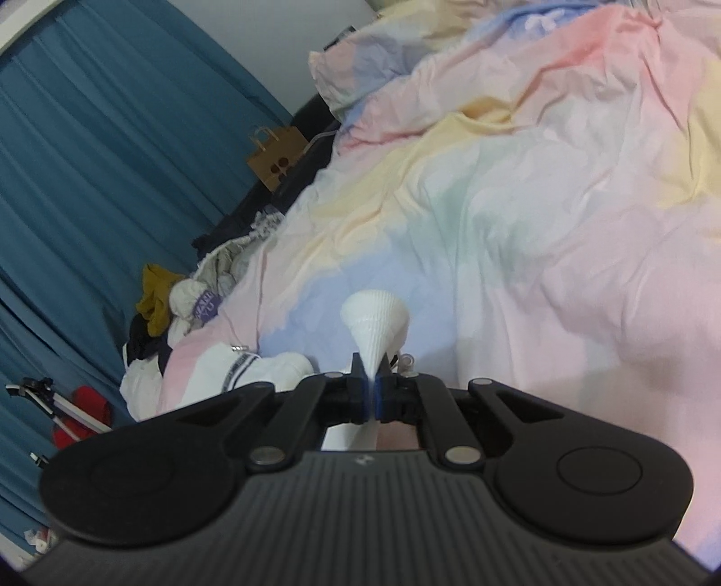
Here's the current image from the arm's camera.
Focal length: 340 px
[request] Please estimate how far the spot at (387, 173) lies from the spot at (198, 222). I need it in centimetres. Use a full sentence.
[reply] Measured in 3D, the distance from the spot at (387, 173) to the spot at (198, 222) is 127.6 cm.
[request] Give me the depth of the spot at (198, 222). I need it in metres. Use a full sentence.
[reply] The range from the camera to the spot at (198, 222) is 1.451 m.
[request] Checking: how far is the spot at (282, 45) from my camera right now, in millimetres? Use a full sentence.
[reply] The depth of the spot at (282, 45) is 1216 mm.
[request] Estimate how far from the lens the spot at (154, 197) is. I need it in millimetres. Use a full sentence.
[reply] Seen from the camera, the spot at (154, 197) lies at a depth of 1309 mm.
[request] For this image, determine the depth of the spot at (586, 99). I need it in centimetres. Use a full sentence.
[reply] In this image, the depth of the spot at (586, 99) is roughly 29.2 cm.
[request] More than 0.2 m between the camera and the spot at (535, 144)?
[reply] Yes.
